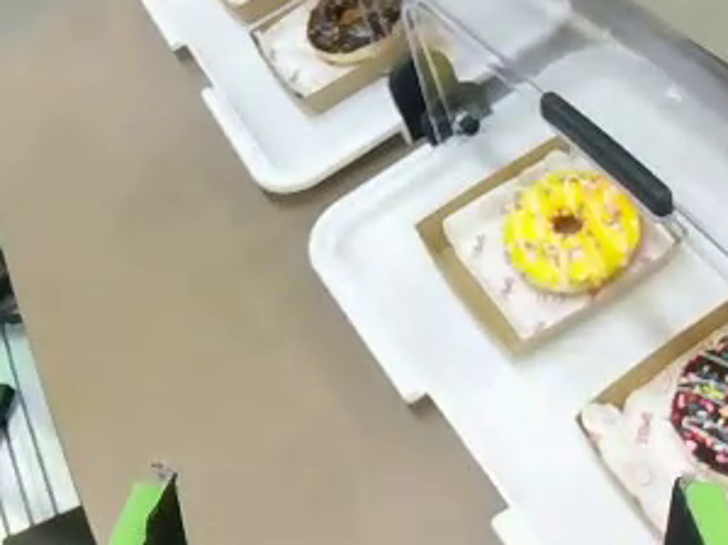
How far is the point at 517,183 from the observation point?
62.4 centimetres

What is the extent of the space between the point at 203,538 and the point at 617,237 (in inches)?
13.50

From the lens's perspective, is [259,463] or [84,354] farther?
[84,354]

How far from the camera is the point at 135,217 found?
2.533ft

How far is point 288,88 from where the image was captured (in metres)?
0.79

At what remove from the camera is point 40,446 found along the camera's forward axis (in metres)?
0.85

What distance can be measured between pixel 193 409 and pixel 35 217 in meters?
0.31

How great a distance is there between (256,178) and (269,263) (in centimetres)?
7.3

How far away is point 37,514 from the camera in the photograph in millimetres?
803

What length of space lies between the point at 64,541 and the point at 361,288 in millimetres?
386

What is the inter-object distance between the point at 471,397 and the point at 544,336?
0.203 ft

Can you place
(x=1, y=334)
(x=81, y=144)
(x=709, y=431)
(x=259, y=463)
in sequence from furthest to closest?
(x=1, y=334) > (x=81, y=144) > (x=259, y=463) > (x=709, y=431)

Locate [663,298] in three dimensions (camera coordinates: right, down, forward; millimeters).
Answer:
(195, 17, 555)

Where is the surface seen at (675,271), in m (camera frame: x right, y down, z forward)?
(0.207, 0.000, 0.561)

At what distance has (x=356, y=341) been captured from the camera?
62.3 cm

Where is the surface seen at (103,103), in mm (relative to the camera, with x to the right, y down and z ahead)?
(-274, -177, 890)

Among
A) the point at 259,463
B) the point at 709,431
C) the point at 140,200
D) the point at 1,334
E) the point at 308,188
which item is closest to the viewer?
the point at 709,431

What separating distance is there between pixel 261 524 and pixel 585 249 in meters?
0.28

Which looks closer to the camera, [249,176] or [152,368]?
[152,368]

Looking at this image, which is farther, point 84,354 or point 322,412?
point 84,354

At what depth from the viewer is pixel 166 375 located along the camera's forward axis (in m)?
0.66

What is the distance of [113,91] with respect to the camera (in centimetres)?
89.8

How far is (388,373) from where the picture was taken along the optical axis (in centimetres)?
57.1
